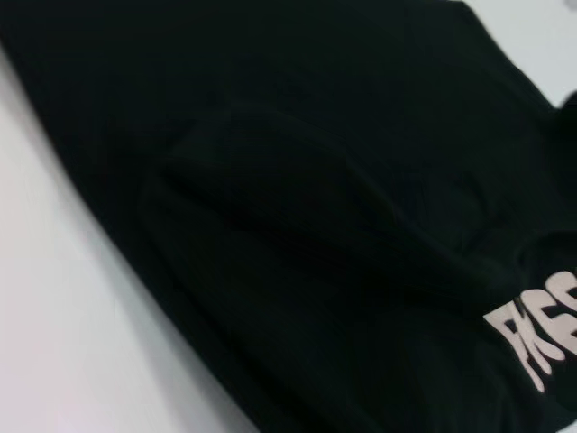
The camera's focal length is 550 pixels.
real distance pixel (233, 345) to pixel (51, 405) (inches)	2.8
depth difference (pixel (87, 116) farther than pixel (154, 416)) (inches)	3.0
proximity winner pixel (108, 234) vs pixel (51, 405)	pixel (51, 405)
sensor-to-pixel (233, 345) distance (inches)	8.9
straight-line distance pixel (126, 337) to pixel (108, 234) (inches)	1.9
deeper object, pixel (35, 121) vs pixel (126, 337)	pixel (35, 121)
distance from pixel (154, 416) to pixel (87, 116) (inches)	5.9
